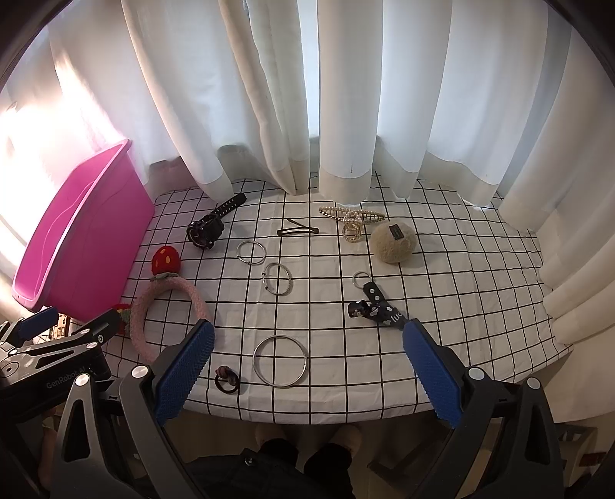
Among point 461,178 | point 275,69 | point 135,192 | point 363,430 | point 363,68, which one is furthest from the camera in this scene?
point 363,430

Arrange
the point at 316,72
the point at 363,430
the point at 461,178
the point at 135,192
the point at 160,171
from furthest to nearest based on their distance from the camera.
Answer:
the point at 363,430 → the point at 160,171 → the point at 461,178 → the point at 135,192 → the point at 316,72

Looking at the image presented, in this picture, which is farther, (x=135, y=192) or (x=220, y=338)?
(x=135, y=192)

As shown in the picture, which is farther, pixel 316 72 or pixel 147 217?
pixel 147 217

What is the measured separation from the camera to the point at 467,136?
32.8 cm

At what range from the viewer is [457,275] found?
13.37 inches

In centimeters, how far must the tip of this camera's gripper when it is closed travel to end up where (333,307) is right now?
20.4

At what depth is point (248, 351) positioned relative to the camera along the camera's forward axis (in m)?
0.301

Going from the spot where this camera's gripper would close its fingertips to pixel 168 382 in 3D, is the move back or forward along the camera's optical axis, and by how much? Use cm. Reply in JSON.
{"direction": "back", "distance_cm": 6.3}

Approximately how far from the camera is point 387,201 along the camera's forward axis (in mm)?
424

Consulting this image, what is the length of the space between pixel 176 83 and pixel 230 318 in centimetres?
36.5

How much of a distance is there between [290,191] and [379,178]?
0.619ft

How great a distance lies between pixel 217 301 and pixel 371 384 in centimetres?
25.2

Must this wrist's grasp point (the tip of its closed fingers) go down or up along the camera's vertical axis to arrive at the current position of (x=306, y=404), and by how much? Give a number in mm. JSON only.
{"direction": "down", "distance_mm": 146}

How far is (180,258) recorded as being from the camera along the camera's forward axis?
15.21 inches

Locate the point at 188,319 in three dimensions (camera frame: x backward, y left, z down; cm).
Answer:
(-32.7, 18.7, 8.9)

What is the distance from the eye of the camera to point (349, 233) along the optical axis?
391mm

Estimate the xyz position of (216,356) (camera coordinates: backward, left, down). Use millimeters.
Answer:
(-299, 131, 133)

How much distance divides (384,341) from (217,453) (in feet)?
3.401

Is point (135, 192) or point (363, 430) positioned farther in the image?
point (363, 430)

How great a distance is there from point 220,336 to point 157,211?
1.132 ft

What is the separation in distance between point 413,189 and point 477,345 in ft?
1.062

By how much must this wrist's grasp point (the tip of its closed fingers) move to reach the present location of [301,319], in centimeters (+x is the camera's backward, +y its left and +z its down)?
(-19.4, 1.2, 4.3)

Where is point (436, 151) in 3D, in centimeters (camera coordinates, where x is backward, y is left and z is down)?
(-38.3, -24.9, -21.9)

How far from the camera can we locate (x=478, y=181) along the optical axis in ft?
1.189

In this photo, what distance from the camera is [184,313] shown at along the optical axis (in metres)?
0.332

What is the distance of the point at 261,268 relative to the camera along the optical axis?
36.7cm
